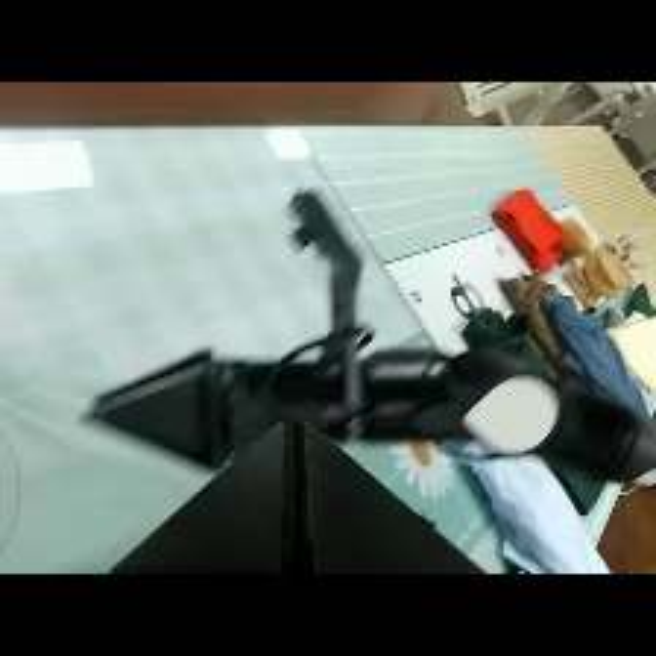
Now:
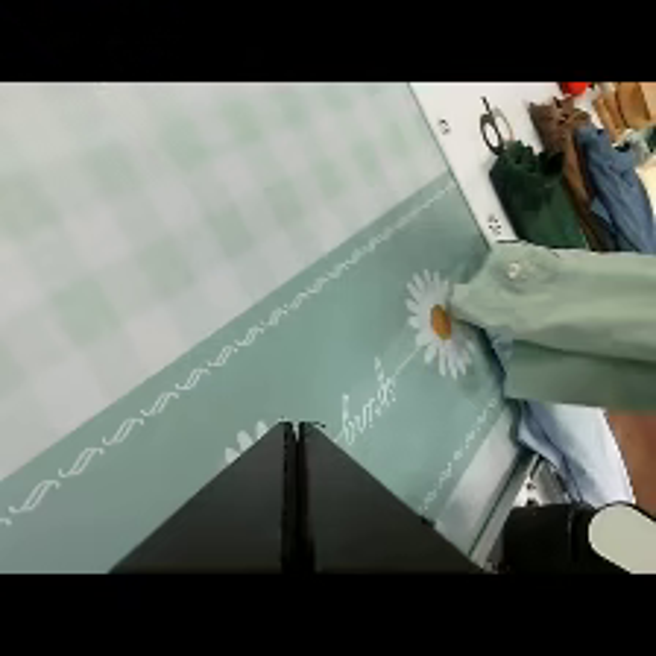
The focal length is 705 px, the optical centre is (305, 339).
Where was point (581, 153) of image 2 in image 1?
[549, 316]
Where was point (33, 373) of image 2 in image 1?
[77, 467]
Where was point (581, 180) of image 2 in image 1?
[552, 338]
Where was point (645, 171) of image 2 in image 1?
[618, 331]
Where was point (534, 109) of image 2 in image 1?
[503, 283]
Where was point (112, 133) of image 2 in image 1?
[141, 301]
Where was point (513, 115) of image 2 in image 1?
[485, 289]
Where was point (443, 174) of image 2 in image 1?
[417, 333]
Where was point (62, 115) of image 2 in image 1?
[105, 289]
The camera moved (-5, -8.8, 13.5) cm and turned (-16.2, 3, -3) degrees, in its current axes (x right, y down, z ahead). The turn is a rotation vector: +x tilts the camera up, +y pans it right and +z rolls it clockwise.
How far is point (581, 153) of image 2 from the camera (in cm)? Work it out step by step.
Match in image 1: (549, 316)
Lens distortion: small
Corrected for the turn = (549, 316) rotated by (16.2, -3, 3) degrees = (525, 124)
Disparity in x = 525 - 581 = -56 px
Pixels from centre = 525 - 305 = 220 px
Depth = (focal length × move right - pixels from centre × move ahead) / disparity = (705 × (-5) - 220 × 13.5) / (-56) = (-3525 - 2970) / (-56) = -6495 / (-56) = 116.0 cm
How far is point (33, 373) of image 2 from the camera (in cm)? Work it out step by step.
Match in image 1: (77, 467)
Lens distortion: small
Corrected for the turn = (77, 467) rotated by (16.2, -3, 3) degrees = (36, 253)
Disparity in y = 253 - 373 = -120 px
Pixels from centre = 253 - 339 = -86 px
Depth = (focal length × move down - pixels from centre × move ahead) / disparity = (705 × (-8.8) - (-86) × 13.5) / (-120) = (-6204 - (-1161)) / (-120) = -5043 / (-120) = 42.0 cm
